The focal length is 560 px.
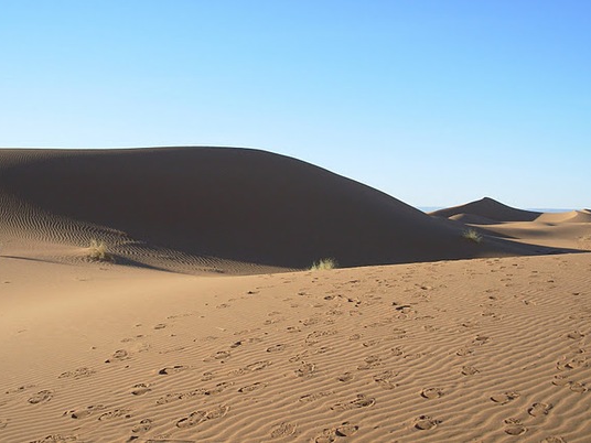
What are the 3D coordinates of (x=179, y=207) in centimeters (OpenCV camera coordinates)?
(-662, -78, 3148)

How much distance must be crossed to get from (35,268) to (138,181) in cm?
1825

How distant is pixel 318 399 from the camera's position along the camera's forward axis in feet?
16.8

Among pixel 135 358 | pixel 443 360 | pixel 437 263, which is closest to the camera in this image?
pixel 443 360

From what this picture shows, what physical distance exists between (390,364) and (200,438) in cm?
226

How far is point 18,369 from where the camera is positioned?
7.07 meters

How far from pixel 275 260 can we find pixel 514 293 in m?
17.3

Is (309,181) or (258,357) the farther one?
(309,181)

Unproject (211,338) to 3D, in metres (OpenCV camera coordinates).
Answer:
(-1.16, 1.61, 7.61)

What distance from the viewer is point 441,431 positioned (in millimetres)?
4377

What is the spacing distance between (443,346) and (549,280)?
451 centimetres

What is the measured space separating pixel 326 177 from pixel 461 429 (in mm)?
38321

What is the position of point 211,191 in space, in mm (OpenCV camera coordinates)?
(-5258, -1889, 34505)

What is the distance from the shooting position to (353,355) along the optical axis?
248 inches

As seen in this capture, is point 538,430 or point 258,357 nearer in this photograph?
point 538,430

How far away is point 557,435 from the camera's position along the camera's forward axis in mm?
4208

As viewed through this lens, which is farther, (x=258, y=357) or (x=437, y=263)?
(x=437, y=263)

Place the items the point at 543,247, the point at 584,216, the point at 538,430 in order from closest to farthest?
the point at 538,430 < the point at 543,247 < the point at 584,216

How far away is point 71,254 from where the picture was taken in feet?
66.0

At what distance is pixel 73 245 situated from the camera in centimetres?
2321

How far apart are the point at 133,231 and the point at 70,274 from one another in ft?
36.0

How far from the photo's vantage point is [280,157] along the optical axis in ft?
148

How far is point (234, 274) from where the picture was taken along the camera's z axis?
21.0 m
